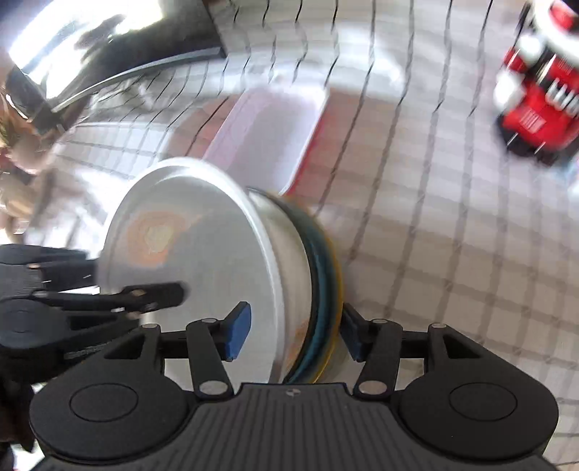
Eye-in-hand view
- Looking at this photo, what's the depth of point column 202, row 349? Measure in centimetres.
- 7 centimetres.
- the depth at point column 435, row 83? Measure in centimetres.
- Roughly 25 centimetres from the viewpoint.
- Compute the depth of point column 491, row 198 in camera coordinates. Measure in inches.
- It's about 9 inches away.
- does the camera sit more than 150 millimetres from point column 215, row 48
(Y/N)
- Y.
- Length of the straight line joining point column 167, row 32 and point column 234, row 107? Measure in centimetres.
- They're about 16 centimetres apart.
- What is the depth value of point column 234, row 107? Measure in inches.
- Looks like 12 inches.
